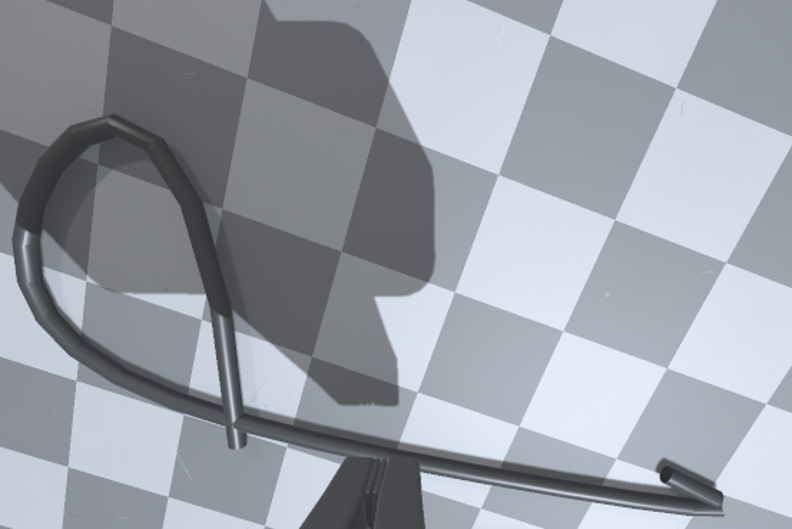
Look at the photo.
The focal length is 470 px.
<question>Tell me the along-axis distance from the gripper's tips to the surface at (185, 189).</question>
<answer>Still 2.9 cm.</answer>
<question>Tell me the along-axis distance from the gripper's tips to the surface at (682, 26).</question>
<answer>Still 3.3 cm.</answer>
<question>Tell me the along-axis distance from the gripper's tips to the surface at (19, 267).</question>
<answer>Still 2.8 cm.</answer>
